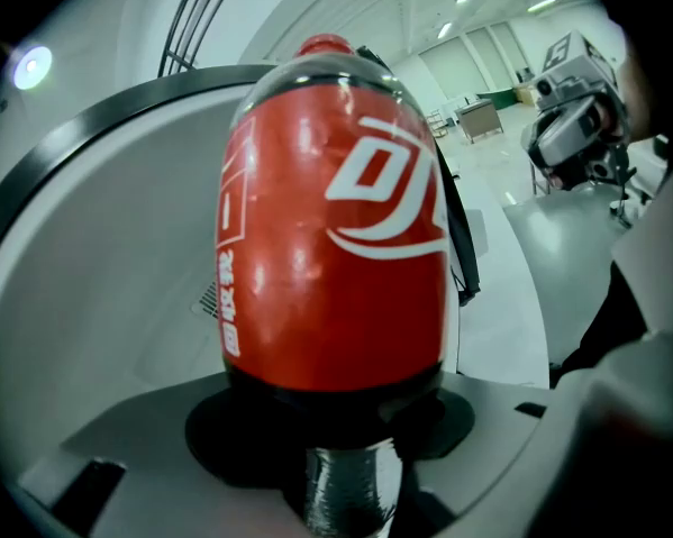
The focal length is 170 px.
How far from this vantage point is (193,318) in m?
0.176

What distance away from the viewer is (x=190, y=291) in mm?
177

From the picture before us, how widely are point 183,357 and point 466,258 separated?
1.560 feet

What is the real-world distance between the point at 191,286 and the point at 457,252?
0.422 meters

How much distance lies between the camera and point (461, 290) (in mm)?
347

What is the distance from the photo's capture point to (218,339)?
0.627 ft

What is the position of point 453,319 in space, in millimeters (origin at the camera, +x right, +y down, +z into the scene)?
(234, 99, 294)

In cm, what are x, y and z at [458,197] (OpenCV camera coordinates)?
(18.1, -10.8, 21.3)

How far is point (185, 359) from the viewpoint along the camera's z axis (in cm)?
15.4

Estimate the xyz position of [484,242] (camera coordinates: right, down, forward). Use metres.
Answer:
(0.310, -0.059, 0.292)

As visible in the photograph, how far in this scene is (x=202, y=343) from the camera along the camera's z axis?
0.176 meters

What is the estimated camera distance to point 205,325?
184 mm

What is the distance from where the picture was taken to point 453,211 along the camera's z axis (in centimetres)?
22.5

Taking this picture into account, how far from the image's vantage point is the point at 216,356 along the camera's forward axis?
0.600 ft
